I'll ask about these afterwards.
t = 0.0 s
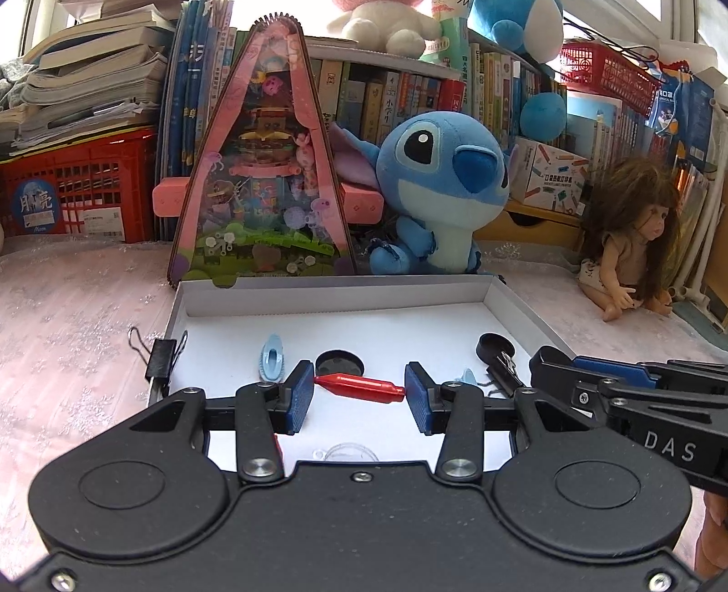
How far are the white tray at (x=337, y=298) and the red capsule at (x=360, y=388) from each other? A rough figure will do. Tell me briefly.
Looks like 15 cm.
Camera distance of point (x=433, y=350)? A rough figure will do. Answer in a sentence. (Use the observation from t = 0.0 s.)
It's about 27 cm away.
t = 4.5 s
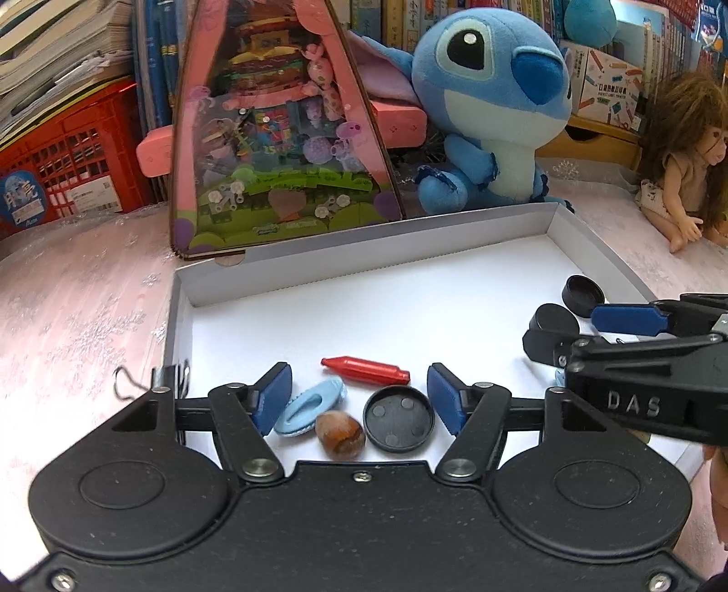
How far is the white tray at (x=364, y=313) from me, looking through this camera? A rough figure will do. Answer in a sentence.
The camera is 21 cm from the white tray at (x=364, y=313).
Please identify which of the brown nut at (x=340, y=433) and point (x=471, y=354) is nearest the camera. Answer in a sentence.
That's the brown nut at (x=340, y=433).
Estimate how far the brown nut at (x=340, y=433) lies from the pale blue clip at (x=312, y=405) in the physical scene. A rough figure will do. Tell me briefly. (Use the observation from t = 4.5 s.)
roughly 2 cm
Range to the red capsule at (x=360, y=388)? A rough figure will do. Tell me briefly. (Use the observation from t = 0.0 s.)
About 15 cm.
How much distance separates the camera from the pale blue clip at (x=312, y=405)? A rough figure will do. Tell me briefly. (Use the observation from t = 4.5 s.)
About 15 cm.
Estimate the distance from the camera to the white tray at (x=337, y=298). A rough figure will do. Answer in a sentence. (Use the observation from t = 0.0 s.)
It's about 30 cm away.
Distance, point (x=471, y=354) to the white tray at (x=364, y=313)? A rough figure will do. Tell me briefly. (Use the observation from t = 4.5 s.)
Around 7 cm, point to point.
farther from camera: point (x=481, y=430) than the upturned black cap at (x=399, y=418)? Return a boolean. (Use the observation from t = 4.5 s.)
False
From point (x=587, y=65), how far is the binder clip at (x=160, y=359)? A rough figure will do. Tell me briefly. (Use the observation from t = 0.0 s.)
About 71 cm, straight-line.
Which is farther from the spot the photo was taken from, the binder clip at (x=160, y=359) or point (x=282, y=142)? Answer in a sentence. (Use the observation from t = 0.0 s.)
It would be point (x=282, y=142).
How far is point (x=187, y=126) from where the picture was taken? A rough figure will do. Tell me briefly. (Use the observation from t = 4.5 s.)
About 18 cm.
